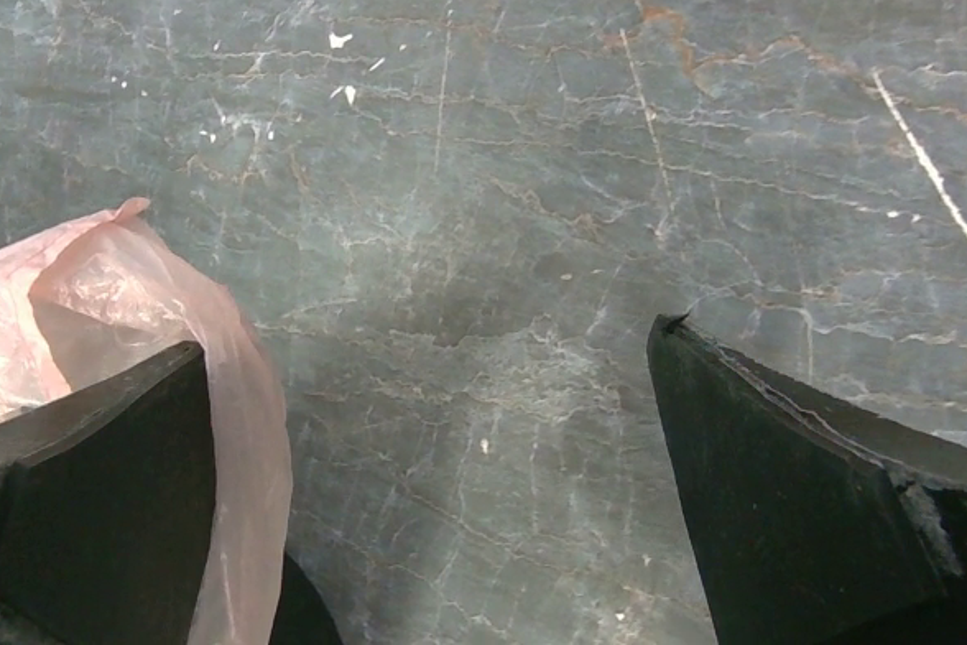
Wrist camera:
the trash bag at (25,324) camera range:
12.0 centimetres.
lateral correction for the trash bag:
Left 7.1 centimetres.
